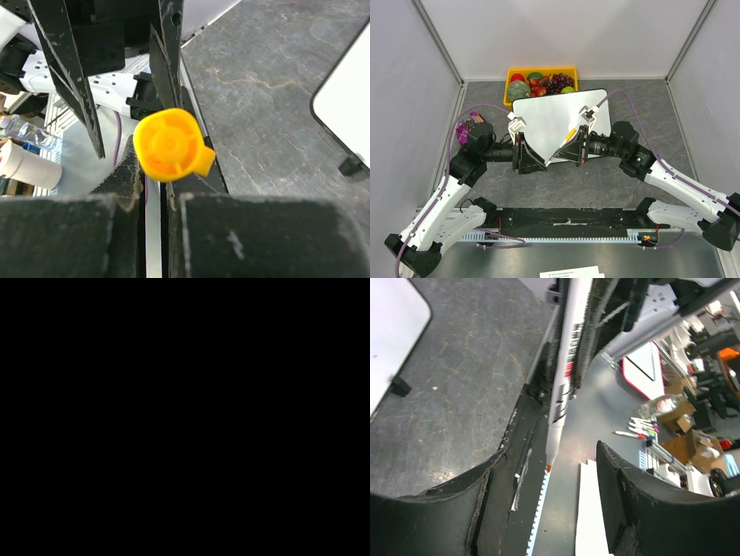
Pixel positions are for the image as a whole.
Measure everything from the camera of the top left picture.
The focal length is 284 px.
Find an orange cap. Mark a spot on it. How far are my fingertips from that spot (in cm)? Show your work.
Where the fingertips would meet: at (153, 142), depth ≈ 14.9 cm
Orange cap: at (170, 144), depth ≈ 7.9 cm
Forward = object depth − fingertip depth = 7.9 − 14.9 = -7.0 cm
Right of the fingertips ≈ 0.6 cm
Down from the fingertips ≈ -0.8 cm
Total distance = √(forward² + right² + down²) = √((-7.0)² + 0.6² + (-0.8)²) = 7.1 cm
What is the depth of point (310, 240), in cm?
3.0
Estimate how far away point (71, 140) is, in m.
0.86
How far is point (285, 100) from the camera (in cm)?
45.9
